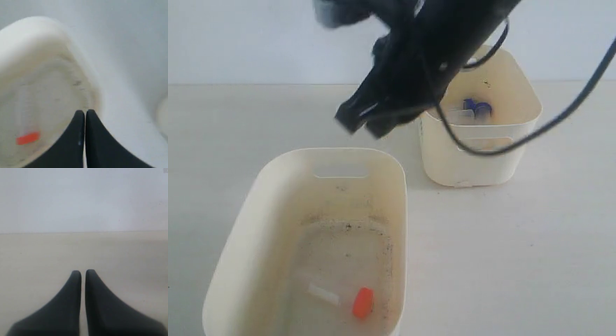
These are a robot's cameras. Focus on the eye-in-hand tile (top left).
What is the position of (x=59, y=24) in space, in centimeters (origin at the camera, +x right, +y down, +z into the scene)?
(-5.0, -12.2, 35.0)

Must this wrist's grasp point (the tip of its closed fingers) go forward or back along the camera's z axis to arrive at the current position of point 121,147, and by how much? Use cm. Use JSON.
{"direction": "back", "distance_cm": 4.5}

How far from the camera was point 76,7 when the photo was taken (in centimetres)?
35.3

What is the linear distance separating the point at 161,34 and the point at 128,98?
13.9 cm

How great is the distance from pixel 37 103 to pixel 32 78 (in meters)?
0.05

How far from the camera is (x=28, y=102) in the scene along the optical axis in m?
0.34

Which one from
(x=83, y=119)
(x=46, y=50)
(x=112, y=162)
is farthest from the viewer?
(x=46, y=50)

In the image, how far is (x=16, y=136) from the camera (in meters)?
0.34

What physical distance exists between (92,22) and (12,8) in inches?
6.91

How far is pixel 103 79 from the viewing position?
0.33 meters

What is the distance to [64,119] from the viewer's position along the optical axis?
0.33 m

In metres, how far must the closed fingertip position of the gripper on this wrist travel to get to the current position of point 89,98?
0.21

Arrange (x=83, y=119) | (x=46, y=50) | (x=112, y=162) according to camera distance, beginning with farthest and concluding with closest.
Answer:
1. (x=46, y=50)
2. (x=83, y=119)
3. (x=112, y=162)

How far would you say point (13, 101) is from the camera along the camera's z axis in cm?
34.2

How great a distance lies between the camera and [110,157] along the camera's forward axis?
67mm

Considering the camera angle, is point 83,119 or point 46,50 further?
point 46,50

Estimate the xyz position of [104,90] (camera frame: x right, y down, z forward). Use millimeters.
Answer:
(39, 12, 331)

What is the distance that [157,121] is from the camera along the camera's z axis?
0.32 metres

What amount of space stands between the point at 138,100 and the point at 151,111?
0.03 m

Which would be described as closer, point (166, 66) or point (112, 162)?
point (112, 162)

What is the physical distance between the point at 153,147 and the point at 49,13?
0.33 m

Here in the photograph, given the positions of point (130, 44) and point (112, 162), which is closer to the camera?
point (112, 162)

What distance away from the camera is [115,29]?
340mm

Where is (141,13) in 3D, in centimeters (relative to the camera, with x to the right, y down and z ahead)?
(11.4, -14.1, 33.9)

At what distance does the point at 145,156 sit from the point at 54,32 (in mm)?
262

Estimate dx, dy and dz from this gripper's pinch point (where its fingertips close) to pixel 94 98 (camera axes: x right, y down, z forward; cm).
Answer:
(1.9, 0.0, 20.9)

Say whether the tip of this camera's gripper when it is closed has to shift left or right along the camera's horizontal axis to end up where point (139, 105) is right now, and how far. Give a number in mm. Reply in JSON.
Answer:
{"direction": "right", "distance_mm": 102}
